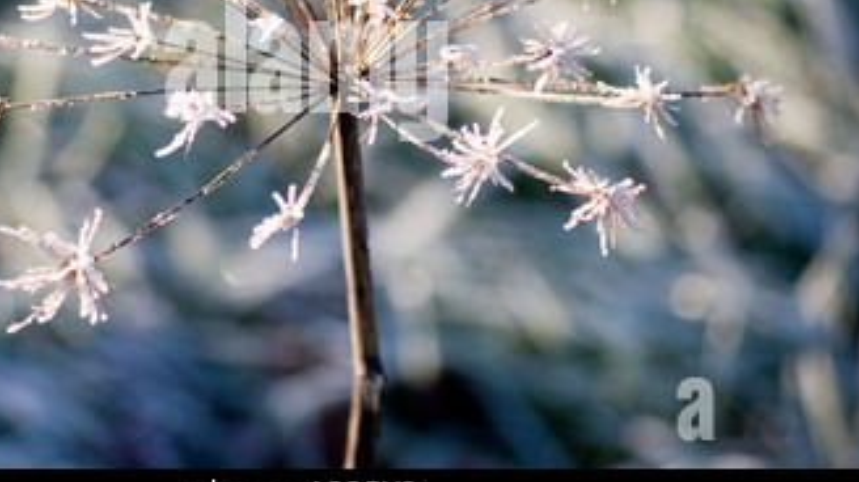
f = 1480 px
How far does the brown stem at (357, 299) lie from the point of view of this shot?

21.8 cm

